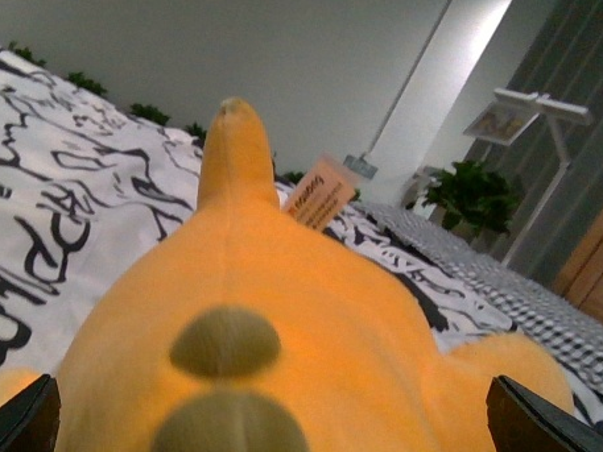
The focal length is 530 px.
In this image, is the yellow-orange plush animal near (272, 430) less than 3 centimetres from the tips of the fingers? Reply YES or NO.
YES
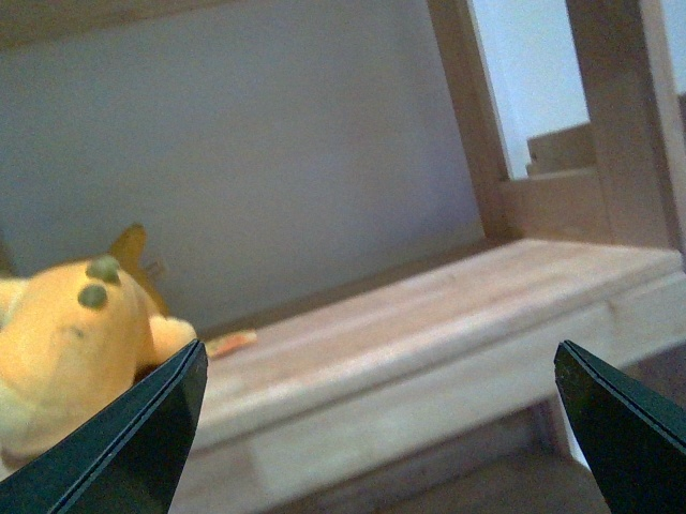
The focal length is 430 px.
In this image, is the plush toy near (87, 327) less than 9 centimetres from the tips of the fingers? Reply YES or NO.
NO
